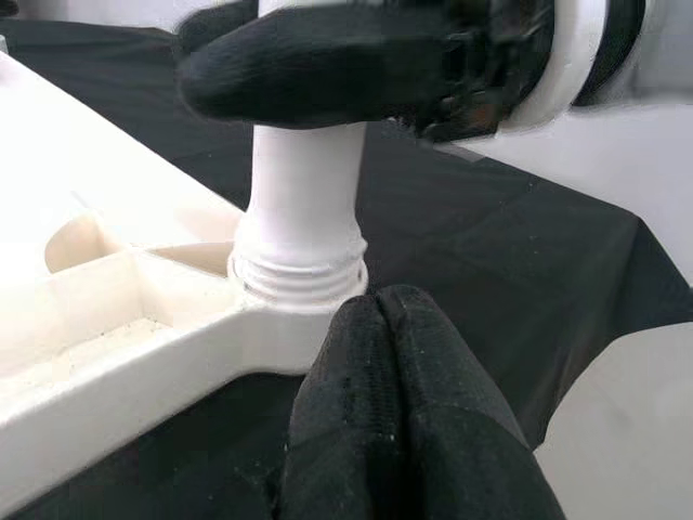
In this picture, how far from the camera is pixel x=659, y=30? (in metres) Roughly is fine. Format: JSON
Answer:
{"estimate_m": 0.11}
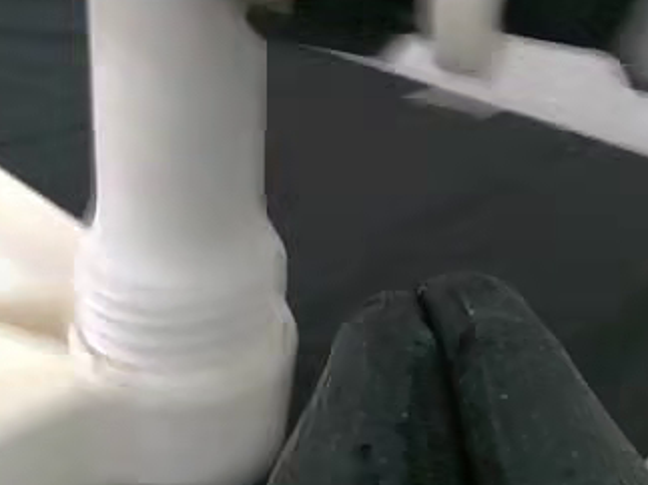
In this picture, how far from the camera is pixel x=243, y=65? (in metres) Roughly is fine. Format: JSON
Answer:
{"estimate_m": 0.20}
